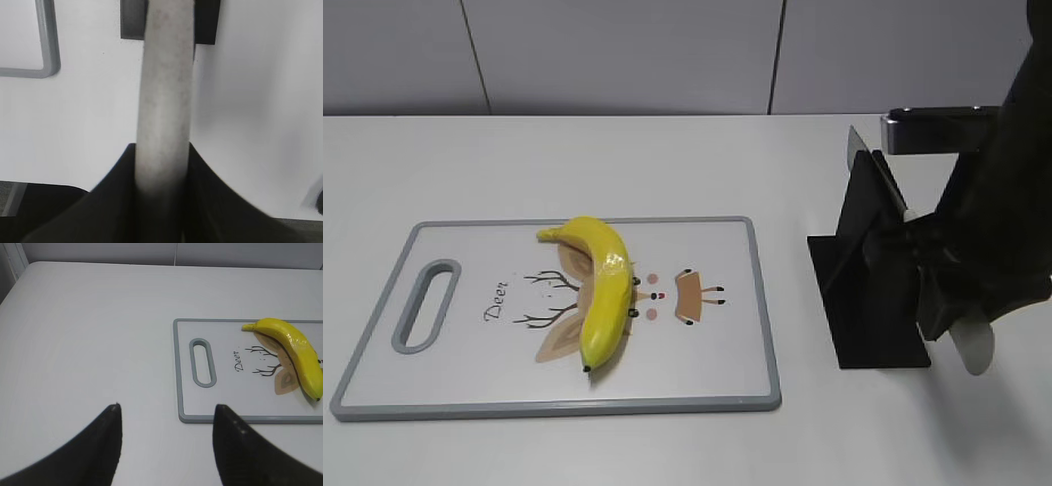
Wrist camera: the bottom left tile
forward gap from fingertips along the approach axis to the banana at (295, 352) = 30.7 cm
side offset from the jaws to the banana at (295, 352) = Right by 22.5 cm
